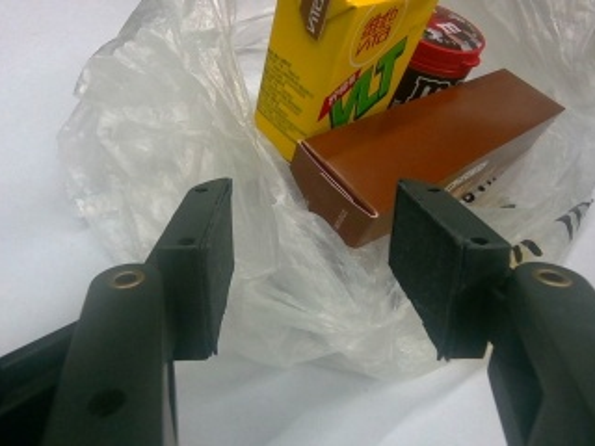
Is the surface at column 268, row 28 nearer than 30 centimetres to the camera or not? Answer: no
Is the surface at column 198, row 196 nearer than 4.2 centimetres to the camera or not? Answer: no
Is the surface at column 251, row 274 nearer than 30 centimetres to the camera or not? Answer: yes
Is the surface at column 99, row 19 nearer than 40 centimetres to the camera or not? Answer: yes
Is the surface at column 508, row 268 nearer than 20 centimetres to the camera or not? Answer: yes
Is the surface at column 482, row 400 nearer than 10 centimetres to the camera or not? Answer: no
